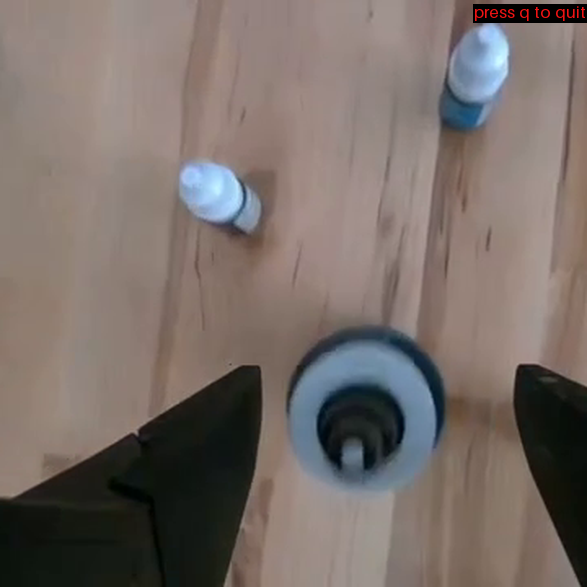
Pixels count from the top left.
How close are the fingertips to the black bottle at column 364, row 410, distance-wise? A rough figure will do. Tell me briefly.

I estimate 2cm.

